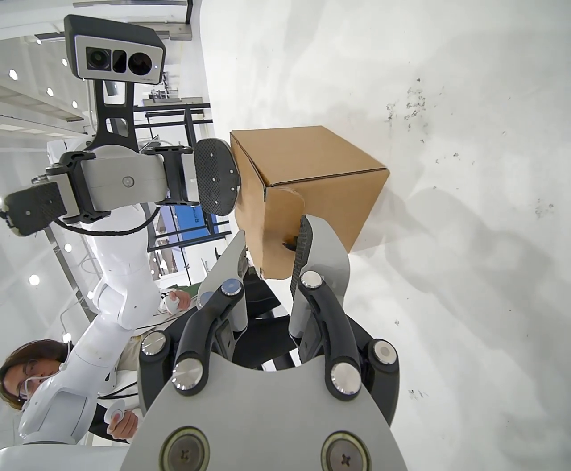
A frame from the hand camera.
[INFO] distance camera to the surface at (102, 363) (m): 0.429
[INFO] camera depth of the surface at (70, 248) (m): 3.993
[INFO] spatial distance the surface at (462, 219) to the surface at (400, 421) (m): 0.176
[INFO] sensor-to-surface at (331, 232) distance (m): 0.106
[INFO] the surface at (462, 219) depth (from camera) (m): 0.097
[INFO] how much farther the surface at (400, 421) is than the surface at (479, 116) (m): 0.082
